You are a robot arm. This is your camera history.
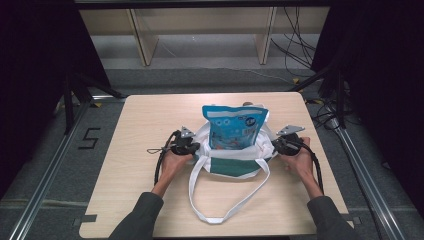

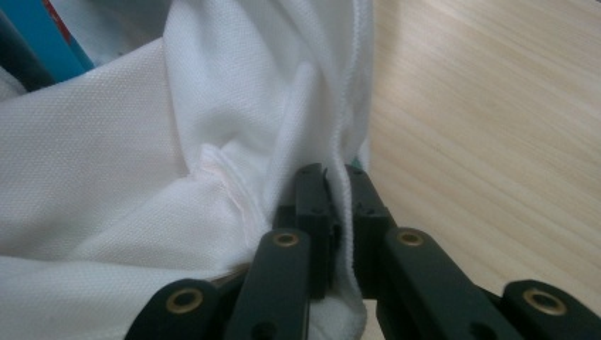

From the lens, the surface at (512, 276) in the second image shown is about 13.4 centimetres away.
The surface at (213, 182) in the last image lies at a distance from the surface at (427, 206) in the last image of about 9.7 centimetres.
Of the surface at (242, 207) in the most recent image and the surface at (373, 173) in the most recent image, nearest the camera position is the surface at (242, 207) in the most recent image.
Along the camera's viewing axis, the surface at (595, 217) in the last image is 15.4 centimetres out.
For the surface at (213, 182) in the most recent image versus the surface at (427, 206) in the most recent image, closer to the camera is the surface at (213, 182) in the most recent image.
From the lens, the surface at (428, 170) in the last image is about 15.2 centimetres away.
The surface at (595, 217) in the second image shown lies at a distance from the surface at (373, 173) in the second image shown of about 11.6 centimetres.
